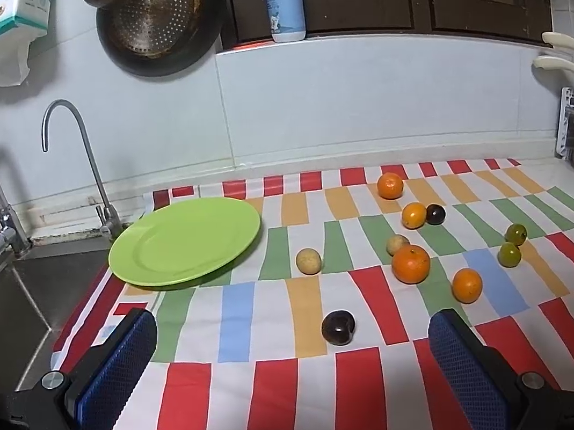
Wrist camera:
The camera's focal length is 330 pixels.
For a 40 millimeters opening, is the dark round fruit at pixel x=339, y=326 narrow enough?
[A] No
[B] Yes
[B]
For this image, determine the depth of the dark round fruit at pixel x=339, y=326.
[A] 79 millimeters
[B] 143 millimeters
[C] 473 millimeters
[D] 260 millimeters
[D]
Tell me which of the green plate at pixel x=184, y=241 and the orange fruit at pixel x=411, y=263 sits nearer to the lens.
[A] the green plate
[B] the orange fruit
[B]
